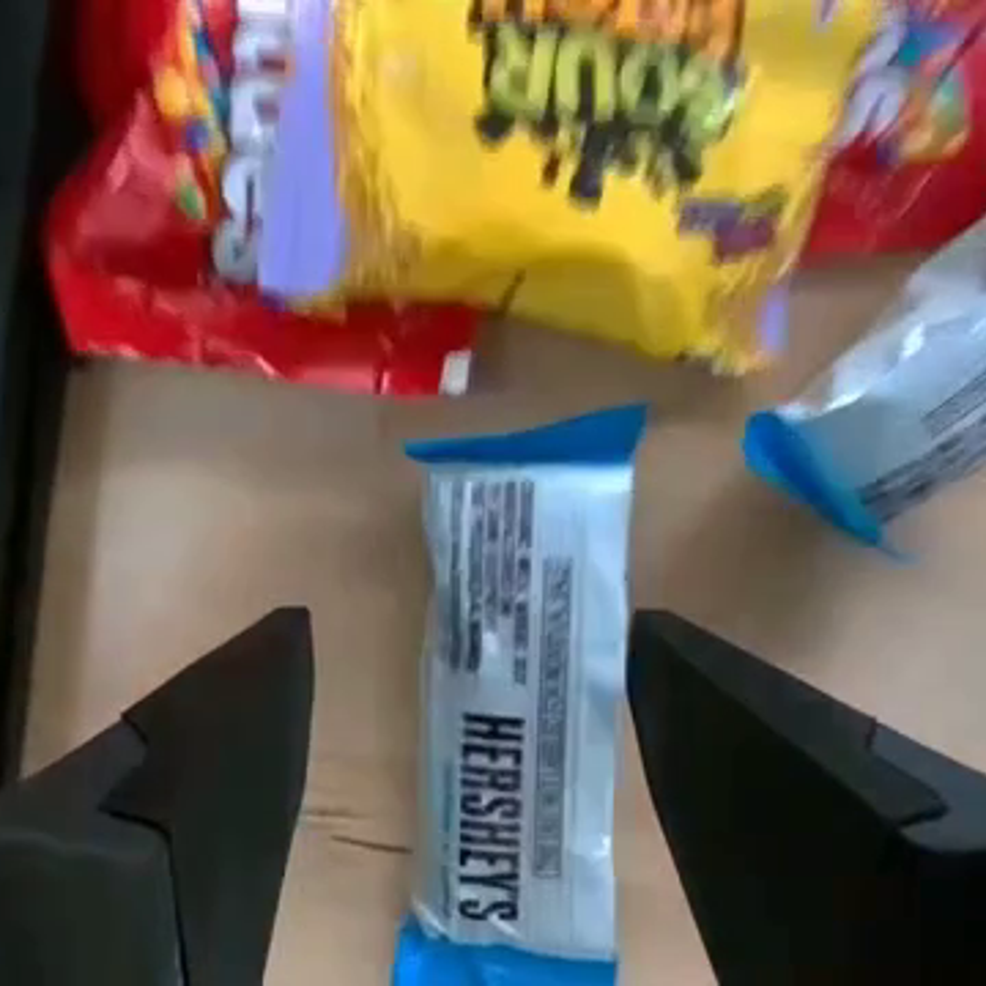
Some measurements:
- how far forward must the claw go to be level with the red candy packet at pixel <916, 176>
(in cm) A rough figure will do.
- About 3 cm along the axis.
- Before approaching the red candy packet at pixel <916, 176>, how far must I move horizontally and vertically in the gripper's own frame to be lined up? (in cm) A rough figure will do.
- Move 6 cm to the right and 6 cm up.
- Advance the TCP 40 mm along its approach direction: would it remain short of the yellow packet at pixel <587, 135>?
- No
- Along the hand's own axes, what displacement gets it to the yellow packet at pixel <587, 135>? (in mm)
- In the end effector's own frame, reaching the yellow packet at pixel <587, 135> takes a move of 13 mm to the right, 60 mm up and 24 mm forward.
